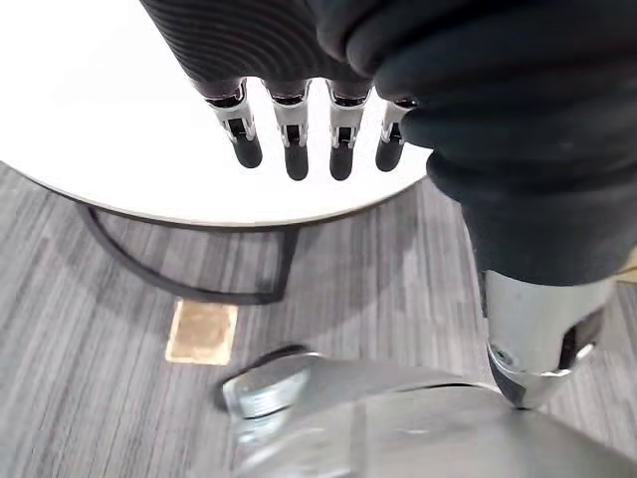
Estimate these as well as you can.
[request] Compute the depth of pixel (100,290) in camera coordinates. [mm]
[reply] 622 millimeters.
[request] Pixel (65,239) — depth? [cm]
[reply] 65.1 centimeters.
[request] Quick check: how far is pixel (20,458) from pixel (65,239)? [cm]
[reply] 40.9 centimeters.
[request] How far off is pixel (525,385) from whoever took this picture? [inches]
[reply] 6.0 inches.
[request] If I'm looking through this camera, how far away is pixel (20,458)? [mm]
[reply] 497 millimeters.
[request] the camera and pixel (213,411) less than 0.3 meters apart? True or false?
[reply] False.
